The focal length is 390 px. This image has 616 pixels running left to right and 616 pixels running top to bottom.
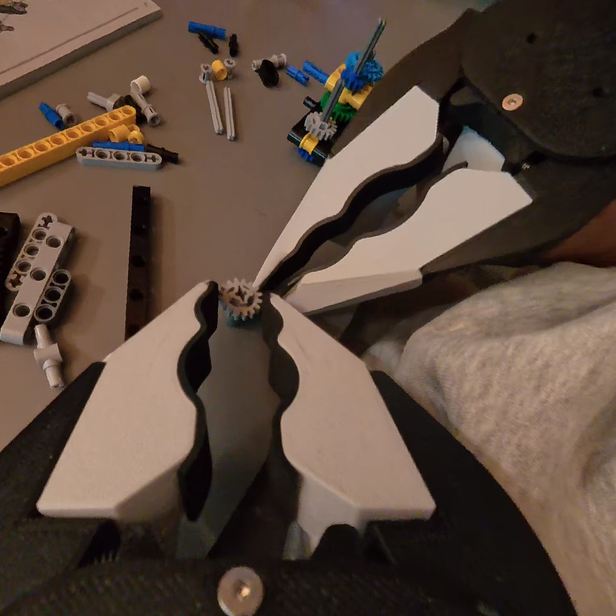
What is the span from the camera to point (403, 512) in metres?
0.066

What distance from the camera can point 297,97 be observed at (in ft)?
0.844

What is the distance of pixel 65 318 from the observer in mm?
138

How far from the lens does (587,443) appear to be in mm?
109

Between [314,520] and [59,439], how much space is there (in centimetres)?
5.1

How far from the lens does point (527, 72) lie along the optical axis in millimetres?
150

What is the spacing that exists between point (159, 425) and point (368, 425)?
43 mm

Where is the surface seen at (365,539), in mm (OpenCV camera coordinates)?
(8, 38, 63)

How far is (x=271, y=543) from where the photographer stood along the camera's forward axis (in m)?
0.133

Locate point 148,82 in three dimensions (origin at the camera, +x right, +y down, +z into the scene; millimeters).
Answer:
(-90, -122, 205)

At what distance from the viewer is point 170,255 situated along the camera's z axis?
0.170 metres

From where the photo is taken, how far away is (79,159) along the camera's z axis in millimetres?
171

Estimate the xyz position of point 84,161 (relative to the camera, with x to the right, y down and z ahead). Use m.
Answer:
(-0.108, -0.069, 0.171)

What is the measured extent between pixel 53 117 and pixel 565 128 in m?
0.208

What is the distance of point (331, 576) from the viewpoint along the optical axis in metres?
0.051
